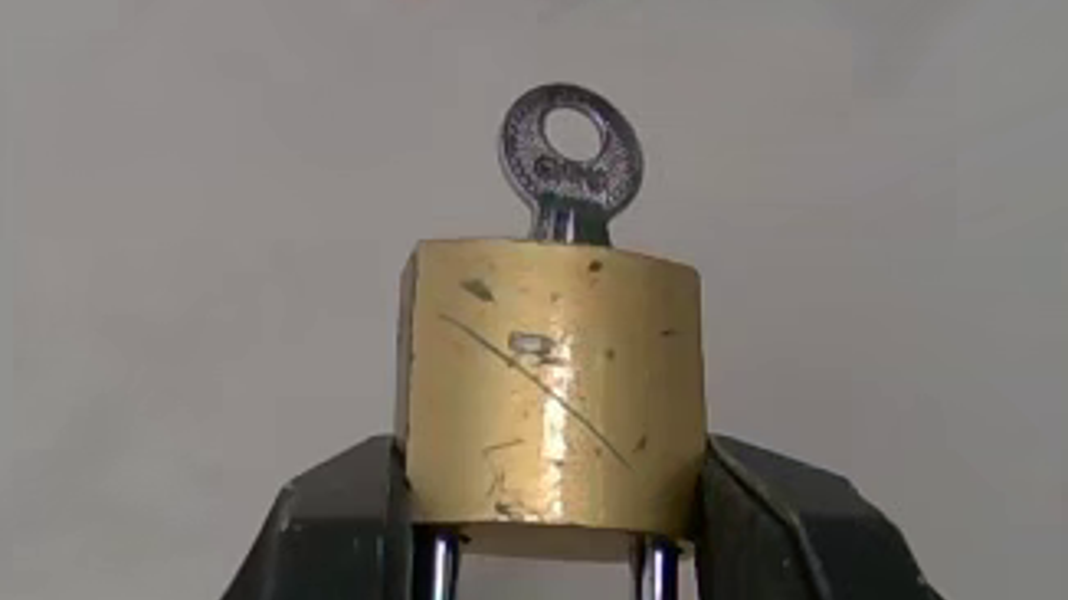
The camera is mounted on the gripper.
Between the brass padlock and the key, the distance is 0.020 m.
To grasp the key, the gripper must open about 0.011 m.
The distance from the camera to the brass padlock comes out to 0.094 m.
From the lens, the key is about 0.104 m away.
